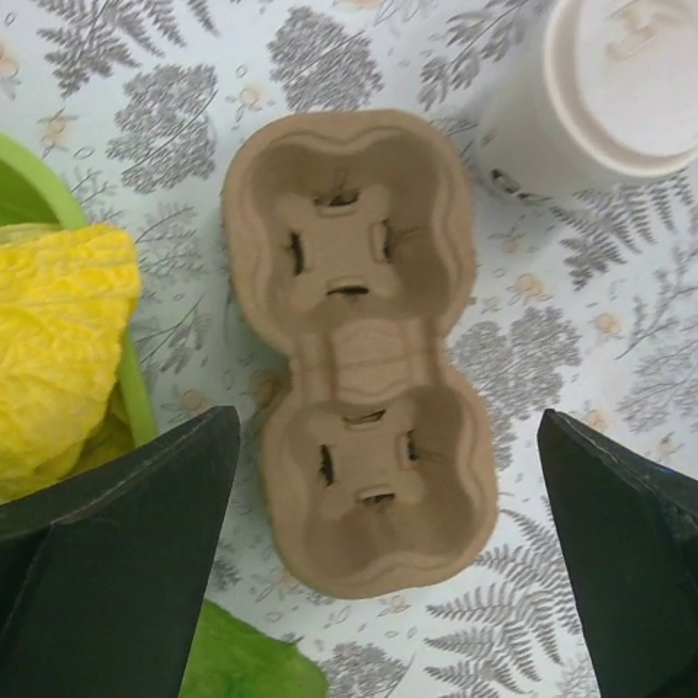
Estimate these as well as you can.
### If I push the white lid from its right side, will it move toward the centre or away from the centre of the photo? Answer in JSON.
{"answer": "toward the centre"}

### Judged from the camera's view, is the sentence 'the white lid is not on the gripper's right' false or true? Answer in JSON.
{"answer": "false"}

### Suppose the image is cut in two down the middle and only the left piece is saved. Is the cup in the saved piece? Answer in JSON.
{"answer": "no"}

